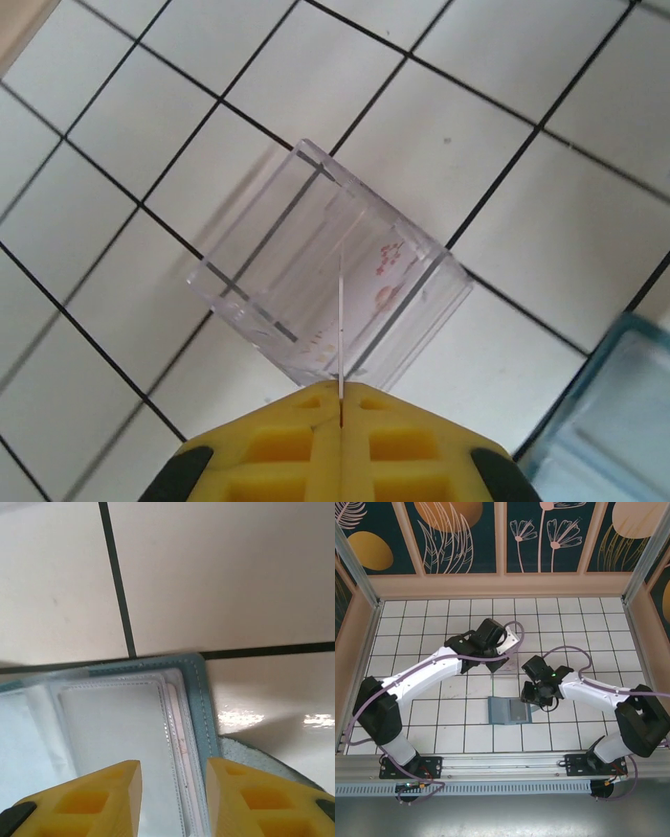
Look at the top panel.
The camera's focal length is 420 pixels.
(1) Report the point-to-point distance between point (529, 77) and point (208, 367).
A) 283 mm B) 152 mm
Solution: A) 283 mm
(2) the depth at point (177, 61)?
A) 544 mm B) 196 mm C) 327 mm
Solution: C) 327 mm
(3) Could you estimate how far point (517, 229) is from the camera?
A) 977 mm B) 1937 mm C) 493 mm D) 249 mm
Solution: D) 249 mm
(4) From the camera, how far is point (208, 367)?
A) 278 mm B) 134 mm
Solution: A) 278 mm
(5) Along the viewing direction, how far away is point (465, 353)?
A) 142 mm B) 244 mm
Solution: B) 244 mm
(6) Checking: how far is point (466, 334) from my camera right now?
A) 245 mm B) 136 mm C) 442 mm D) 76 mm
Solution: A) 245 mm
